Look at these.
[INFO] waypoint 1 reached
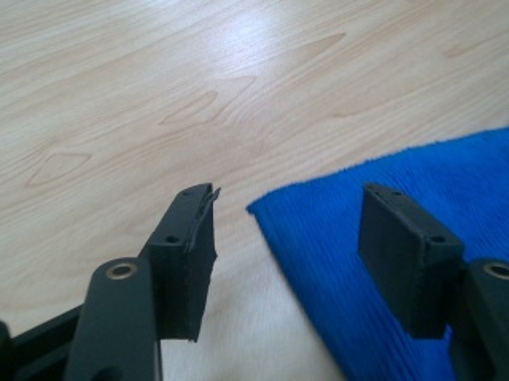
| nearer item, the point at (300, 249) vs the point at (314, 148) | point at (300, 249) |
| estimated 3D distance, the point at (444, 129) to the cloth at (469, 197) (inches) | 1.7 |
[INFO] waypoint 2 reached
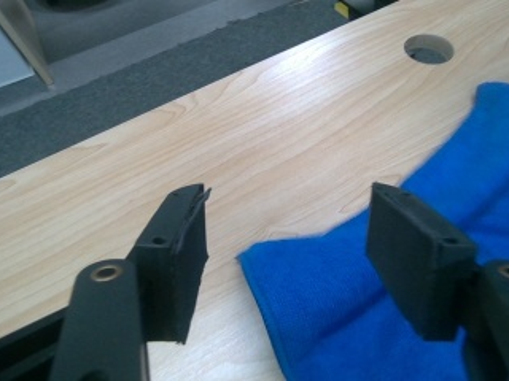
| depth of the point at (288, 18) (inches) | 54.3 |
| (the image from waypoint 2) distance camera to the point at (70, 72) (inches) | 51.1 |
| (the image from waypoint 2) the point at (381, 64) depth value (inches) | 13.8 |
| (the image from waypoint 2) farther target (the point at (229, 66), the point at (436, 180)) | point at (229, 66) |
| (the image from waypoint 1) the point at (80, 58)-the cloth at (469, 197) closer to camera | cloth at (469, 197) |
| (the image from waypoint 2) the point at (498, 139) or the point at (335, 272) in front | point at (335, 272) |
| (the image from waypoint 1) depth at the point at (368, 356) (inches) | 4.7 |
